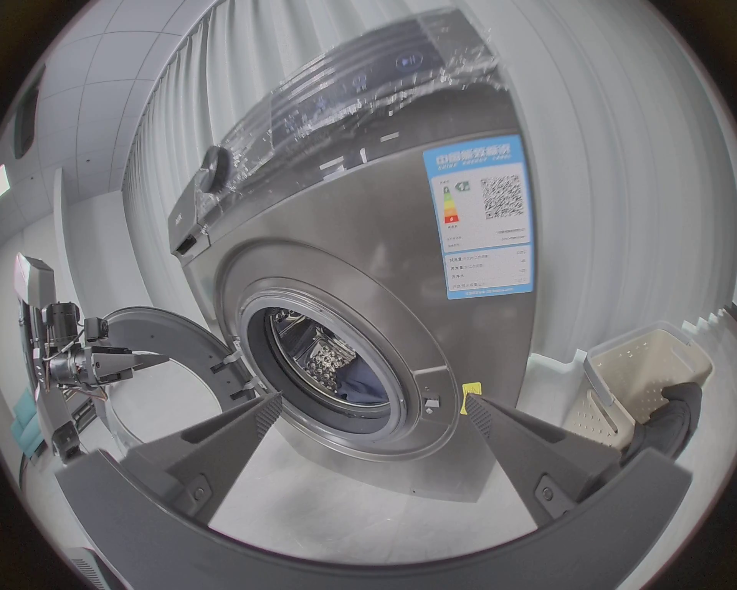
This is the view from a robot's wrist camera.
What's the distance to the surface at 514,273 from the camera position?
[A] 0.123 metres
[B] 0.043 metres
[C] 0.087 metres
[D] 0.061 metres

[A]

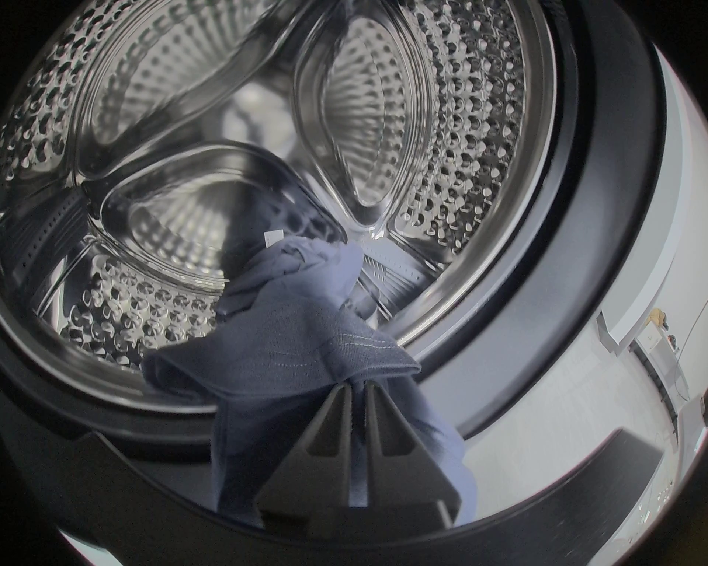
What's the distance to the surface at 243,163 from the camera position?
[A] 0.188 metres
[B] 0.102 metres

[A]

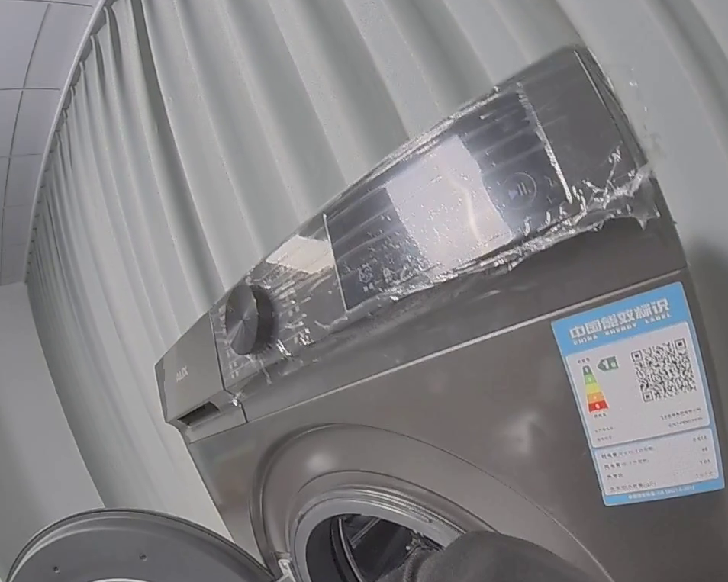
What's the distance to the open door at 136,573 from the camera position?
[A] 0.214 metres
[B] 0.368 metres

[B]

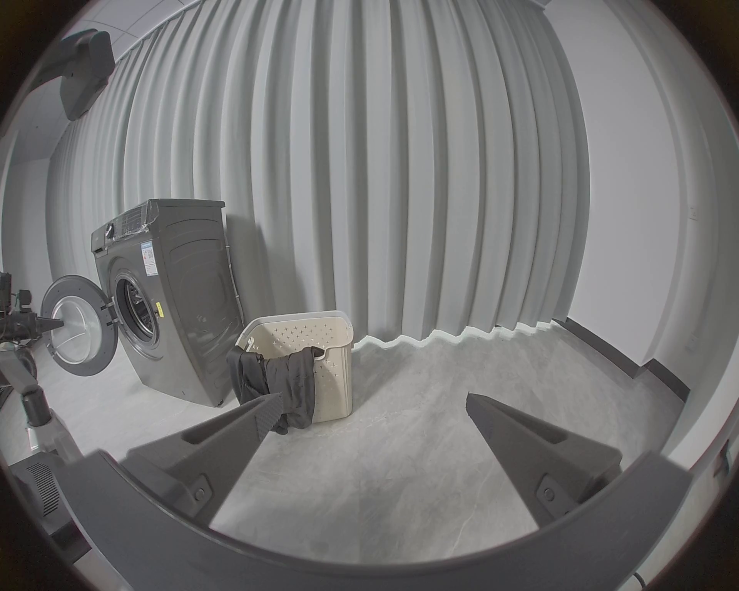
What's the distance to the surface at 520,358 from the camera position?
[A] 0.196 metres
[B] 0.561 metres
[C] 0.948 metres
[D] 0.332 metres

[C]

